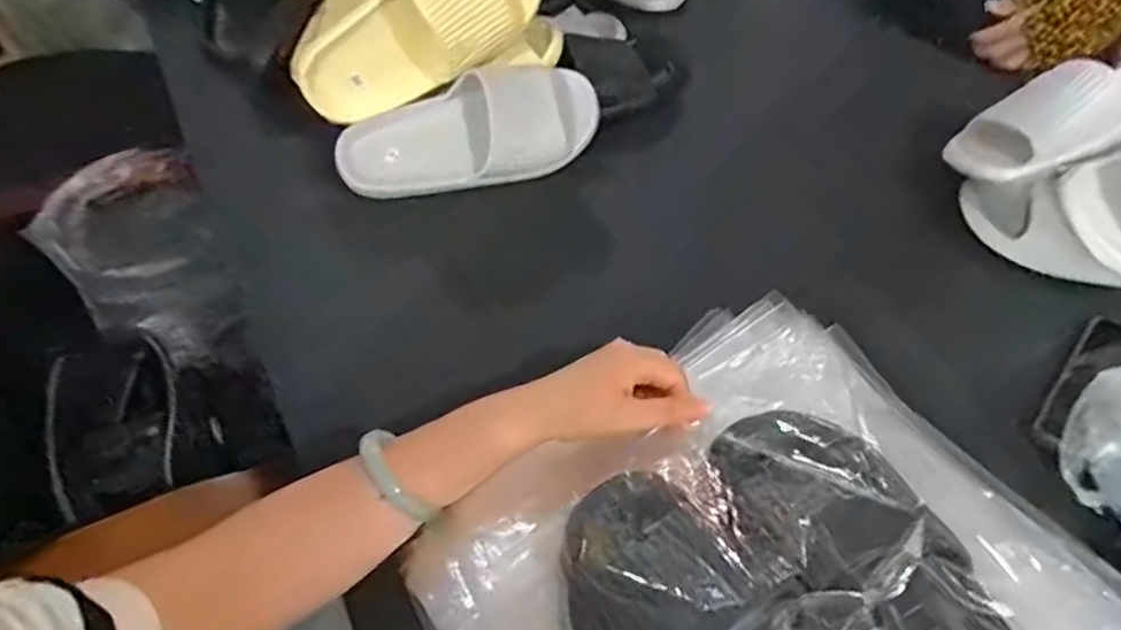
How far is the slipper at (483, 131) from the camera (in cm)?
64.1
